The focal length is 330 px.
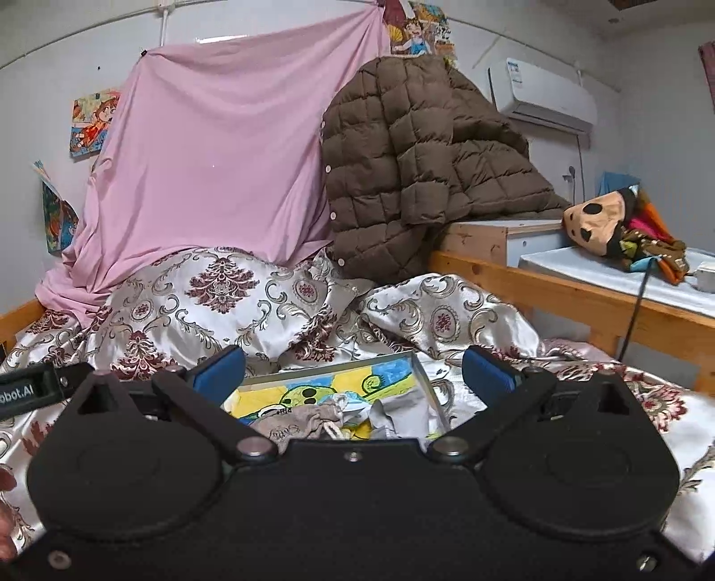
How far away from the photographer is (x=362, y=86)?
76.3 centimetres

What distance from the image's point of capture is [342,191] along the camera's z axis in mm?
821

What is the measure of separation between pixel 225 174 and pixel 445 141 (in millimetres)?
694

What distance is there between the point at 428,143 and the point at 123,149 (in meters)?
0.972

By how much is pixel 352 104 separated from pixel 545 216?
21.70 inches

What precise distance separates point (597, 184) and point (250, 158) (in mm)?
1980

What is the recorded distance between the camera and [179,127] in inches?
35.14

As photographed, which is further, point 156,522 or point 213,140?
point 213,140

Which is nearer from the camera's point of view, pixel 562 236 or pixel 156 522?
pixel 156 522

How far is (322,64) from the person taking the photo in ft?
3.392

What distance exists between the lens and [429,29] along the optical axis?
1204mm

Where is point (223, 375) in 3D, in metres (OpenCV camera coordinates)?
(-0.053, 0.031, 0.114)

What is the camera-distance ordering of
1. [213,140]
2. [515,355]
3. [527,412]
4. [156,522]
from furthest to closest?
[213,140] → [515,355] → [527,412] → [156,522]

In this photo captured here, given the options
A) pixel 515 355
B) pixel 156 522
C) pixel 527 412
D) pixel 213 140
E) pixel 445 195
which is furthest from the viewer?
pixel 213 140

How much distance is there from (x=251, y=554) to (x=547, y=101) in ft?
6.024

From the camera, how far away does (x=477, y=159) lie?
747 millimetres

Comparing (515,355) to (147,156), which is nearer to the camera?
(515,355)

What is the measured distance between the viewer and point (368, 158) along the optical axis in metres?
0.753

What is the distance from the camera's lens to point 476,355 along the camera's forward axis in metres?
0.122

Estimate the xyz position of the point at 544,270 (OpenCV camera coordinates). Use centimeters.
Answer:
(30.7, -3.5, 51.2)

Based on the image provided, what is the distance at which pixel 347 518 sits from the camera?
43 mm

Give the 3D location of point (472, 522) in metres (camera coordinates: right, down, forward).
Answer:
(0.017, 0.036, 0.041)

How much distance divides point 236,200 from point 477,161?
72.6 centimetres
